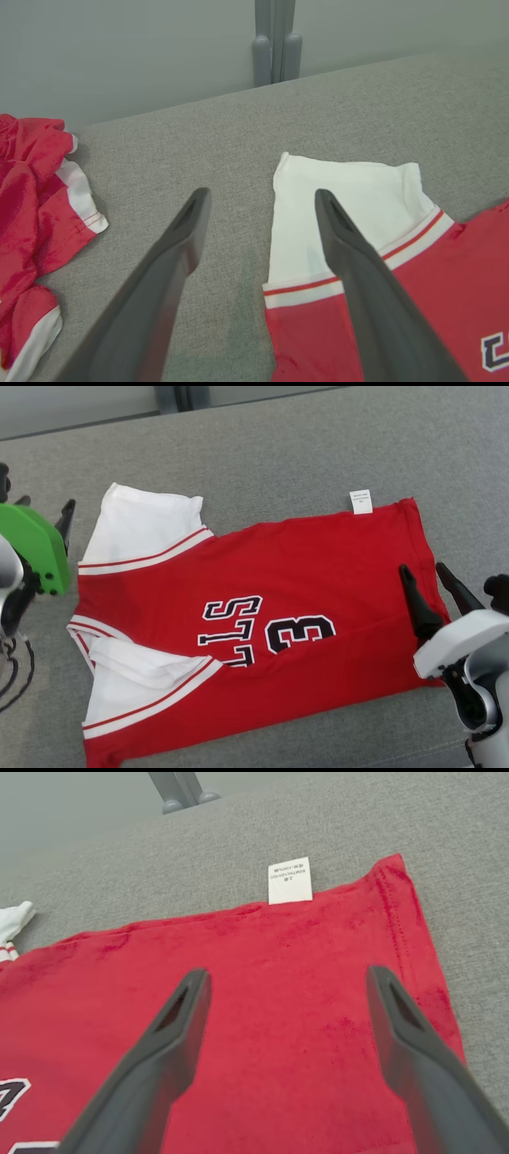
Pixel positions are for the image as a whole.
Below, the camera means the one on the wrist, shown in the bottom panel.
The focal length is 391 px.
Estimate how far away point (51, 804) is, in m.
0.68
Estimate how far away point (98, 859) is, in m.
0.35
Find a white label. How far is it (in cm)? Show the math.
Position in the image: (288, 880)
Edges: (268, 883), (310, 878)
Size in pixels = sqrt((310 - 268)**2 + (883 - 878)**2) = 42 px
True size ~ 2.6 cm
Distance = focal length * true size / size in pixels = 391 * 2.6 / 42 = 24.2 cm
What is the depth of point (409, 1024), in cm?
8.7
